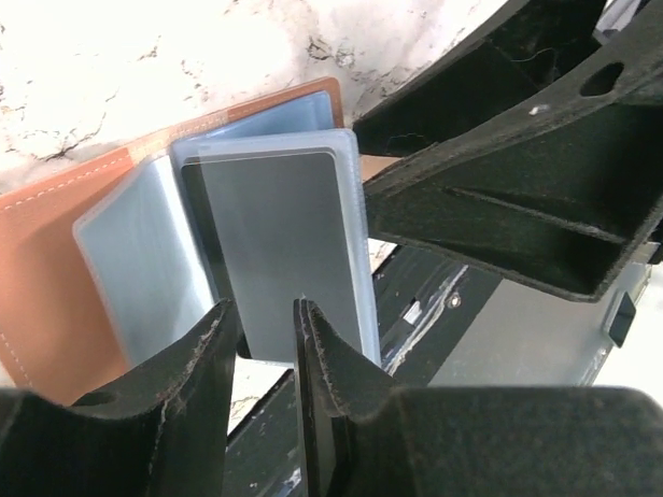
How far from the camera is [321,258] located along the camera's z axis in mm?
156

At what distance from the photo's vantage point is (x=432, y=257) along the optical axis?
31.1 centimetres

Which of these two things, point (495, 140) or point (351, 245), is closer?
point (495, 140)

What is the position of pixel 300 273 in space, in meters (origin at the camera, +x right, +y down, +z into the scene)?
(-0.011, 0.009, 0.161)

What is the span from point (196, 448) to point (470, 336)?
334mm

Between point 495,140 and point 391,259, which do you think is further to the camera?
point 391,259

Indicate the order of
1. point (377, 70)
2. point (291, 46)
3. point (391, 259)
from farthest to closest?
point (391, 259) → point (377, 70) → point (291, 46)

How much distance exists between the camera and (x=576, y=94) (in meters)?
0.118

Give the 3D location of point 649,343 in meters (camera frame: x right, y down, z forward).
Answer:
(1.524, 0.459, 2.367)

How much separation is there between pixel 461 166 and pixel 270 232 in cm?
6.3

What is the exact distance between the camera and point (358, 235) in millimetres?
150

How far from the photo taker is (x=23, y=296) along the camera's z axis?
128 mm

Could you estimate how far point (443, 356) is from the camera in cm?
35.8

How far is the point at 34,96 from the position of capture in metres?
0.124

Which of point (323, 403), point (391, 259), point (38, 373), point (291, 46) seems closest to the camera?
point (323, 403)

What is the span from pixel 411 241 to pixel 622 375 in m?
2.634

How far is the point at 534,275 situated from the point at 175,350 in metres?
0.111

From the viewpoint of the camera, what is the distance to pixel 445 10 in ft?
0.824

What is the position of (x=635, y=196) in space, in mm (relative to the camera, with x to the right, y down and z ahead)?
(80, -14, 129)

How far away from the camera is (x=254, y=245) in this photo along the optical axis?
16.2cm

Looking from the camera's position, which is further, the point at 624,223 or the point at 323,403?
the point at 624,223

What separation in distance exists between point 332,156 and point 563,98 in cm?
6.1

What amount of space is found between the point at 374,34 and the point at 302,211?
114 millimetres
